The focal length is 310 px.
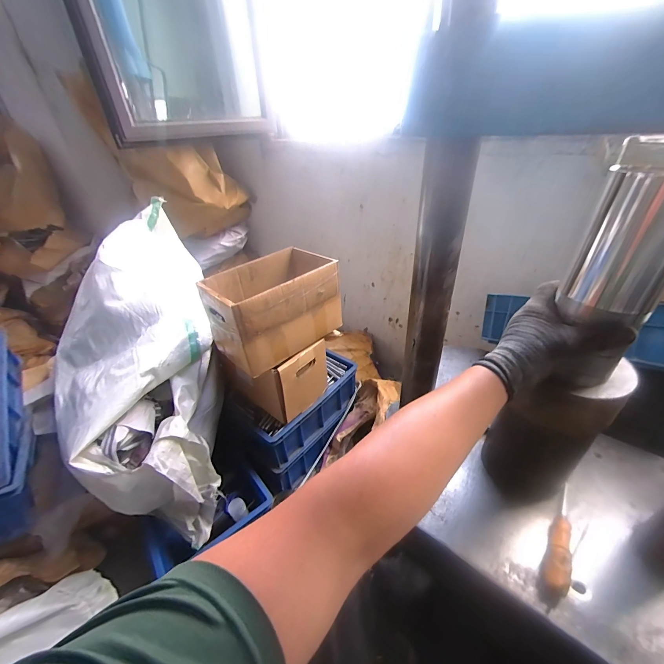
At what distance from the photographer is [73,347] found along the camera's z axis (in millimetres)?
792

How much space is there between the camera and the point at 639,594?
16.20 inches

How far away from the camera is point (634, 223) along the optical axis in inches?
12.03

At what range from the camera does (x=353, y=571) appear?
0.245m

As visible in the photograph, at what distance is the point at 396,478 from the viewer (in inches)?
10.17

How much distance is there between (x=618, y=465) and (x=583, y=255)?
45.0 centimetres

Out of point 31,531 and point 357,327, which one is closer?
point 31,531

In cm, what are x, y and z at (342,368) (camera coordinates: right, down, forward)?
(3.6, 12.5, 105.9)

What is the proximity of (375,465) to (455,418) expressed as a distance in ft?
0.344

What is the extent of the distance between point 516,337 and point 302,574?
13.42 inches

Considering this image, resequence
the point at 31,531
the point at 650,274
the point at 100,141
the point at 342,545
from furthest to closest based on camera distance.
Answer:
1. the point at 100,141
2. the point at 31,531
3. the point at 650,274
4. the point at 342,545

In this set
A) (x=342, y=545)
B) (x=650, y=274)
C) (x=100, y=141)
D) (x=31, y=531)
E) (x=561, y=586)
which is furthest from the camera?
(x=100, y=141)

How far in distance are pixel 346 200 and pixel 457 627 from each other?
1265mm

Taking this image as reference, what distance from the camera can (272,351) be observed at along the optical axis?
736 millimetres

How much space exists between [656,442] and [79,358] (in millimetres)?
1404

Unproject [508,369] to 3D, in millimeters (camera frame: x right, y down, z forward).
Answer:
(205, 43, 356)

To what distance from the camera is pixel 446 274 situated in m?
0.440

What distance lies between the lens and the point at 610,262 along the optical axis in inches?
12.97

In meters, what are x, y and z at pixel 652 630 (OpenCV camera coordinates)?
(0.402, 0.375, 0.386)

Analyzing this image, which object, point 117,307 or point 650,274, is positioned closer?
point 650,274

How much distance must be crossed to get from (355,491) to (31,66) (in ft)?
6.400

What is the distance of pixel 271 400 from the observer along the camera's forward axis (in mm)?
877

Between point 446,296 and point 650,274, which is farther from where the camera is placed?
point 446,296
